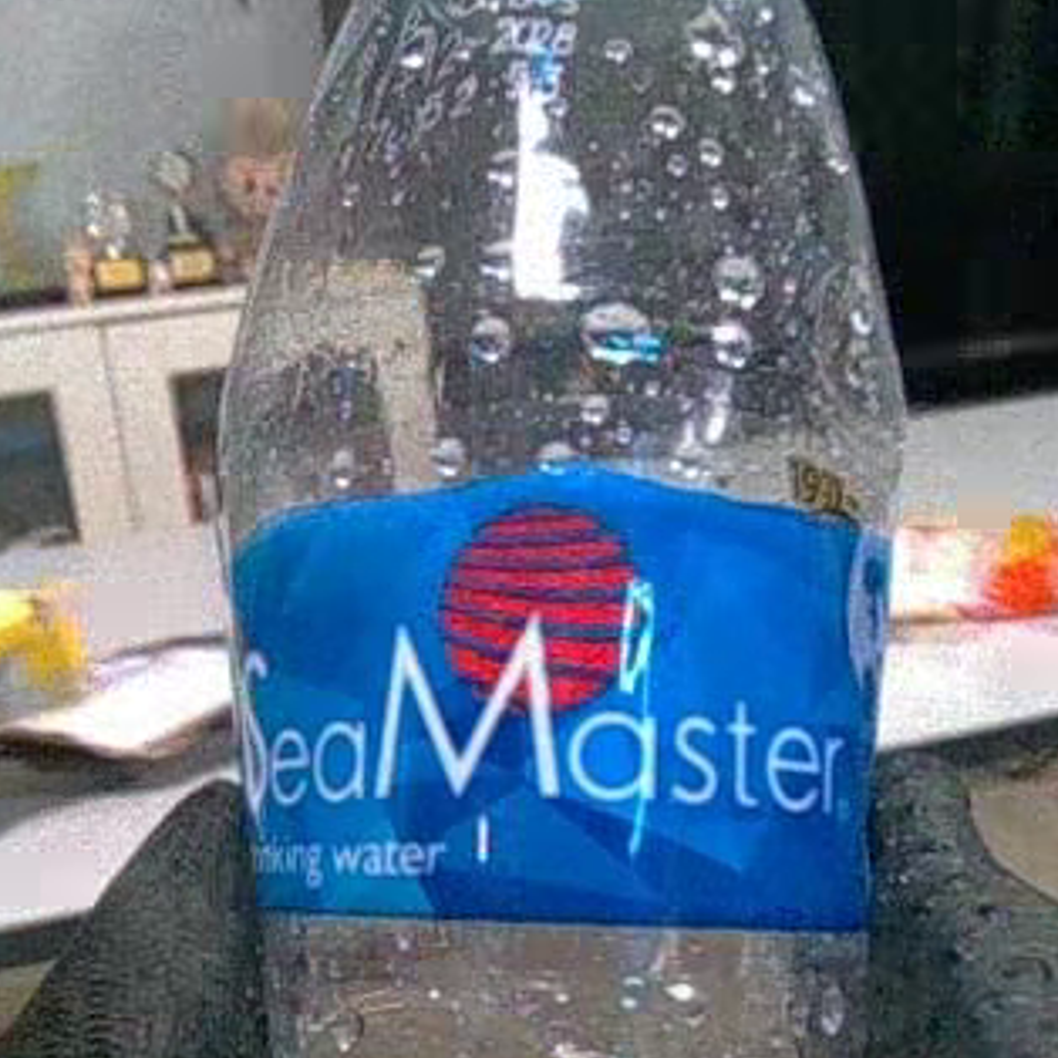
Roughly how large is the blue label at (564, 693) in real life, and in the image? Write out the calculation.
Actual span ≈ 4.0 cm
Edge pixels: (240, 683), (873, 704)
Span in pixels = √((873 - 240)² + (704 - 683)²) = 633 px
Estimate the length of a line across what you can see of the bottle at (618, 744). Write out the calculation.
Actual span ≈ 4.0 cm
Edge pixels: (244, 744), (870, 744)
Span in pixels = 870 - 244 = 626 px
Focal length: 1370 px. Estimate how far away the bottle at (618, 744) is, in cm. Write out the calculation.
Distance = focal length · actual span / span in pixels = 1370 · 4.0 / 626 = 8.8 cm
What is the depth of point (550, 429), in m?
0.08
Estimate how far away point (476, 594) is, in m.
0.08
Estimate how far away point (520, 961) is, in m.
0.08
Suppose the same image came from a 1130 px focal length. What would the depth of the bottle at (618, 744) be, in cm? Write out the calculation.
Distance = focal length · actual span / span in pixels = 1130 · 4.0 / 626 = 7.2 cm
